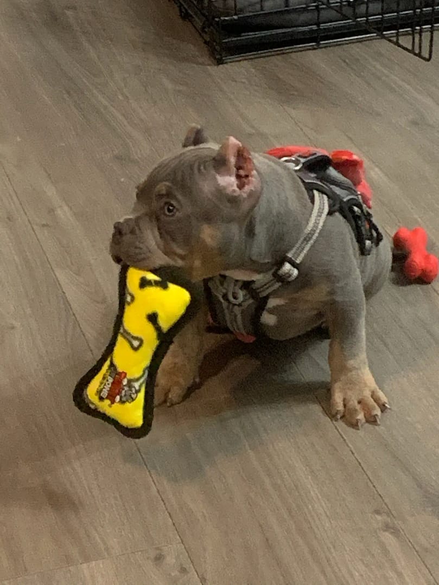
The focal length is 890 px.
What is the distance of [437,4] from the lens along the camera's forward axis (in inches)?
101

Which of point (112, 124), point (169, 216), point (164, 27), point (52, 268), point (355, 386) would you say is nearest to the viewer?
point (169, 216)

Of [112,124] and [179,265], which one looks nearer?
[179,265]

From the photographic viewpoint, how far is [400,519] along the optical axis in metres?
1.35

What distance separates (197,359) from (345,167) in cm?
44

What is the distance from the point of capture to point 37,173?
2111 mm

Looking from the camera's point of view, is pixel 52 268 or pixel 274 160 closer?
pixel 274 160

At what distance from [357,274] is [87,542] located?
0.58m

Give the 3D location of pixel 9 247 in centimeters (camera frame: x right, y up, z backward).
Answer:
(-44, 9, -188)

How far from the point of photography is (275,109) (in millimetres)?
2330

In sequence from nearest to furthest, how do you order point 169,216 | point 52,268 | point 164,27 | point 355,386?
1. point 169,216
2. point 355,386
3. point 52,268
4. point 164,27

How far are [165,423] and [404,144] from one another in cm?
103

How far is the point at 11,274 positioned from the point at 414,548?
3.16ft

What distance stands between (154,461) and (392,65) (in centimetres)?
150

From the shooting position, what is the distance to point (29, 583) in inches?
50.0

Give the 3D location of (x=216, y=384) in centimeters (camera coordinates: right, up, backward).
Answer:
(-1, -16, -157)

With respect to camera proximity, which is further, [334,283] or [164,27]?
[164,27]

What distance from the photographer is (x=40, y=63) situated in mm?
2561

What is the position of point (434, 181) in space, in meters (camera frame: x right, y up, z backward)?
(0.49, 0.25, -2.03)

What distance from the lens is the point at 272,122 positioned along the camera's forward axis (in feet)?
7.46

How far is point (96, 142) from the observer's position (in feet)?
7.26

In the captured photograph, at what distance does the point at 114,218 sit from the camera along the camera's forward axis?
1.95m

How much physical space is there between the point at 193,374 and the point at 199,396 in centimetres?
4
